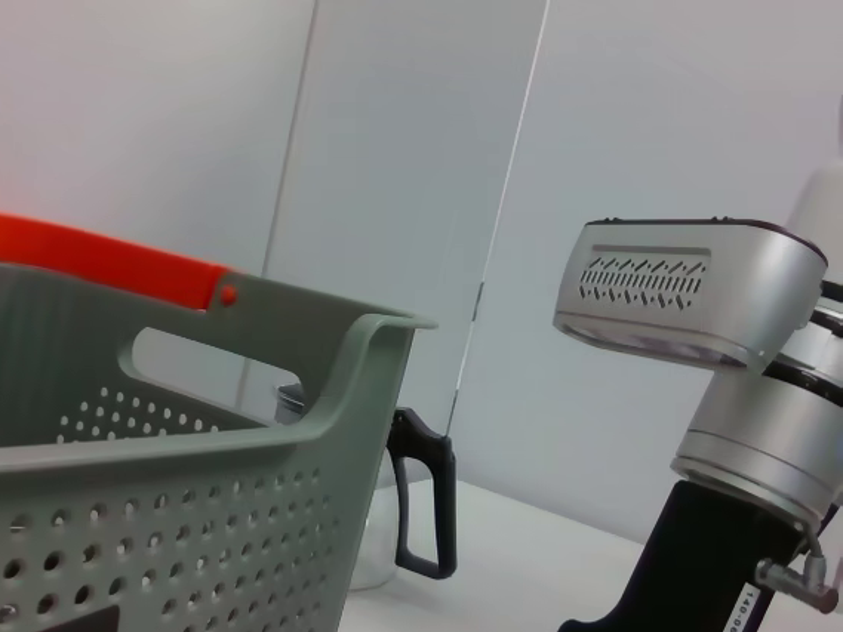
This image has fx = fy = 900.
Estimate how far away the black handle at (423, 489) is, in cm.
58.7
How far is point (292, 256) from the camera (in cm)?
65.5
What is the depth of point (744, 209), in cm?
82.9
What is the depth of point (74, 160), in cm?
48.5
